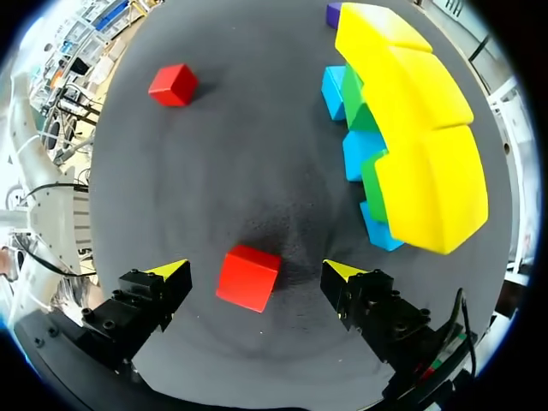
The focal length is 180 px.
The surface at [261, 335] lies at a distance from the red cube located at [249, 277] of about 7.2 cm.
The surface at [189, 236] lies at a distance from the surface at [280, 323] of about 9.7 cm.
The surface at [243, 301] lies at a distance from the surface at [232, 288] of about 1.0 cm.
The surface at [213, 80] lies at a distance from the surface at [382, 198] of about 16.2 cm.
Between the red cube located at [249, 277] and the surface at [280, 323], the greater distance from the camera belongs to the surface at [280, 323].
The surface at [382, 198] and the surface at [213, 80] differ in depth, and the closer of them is the surface at [382, 198].
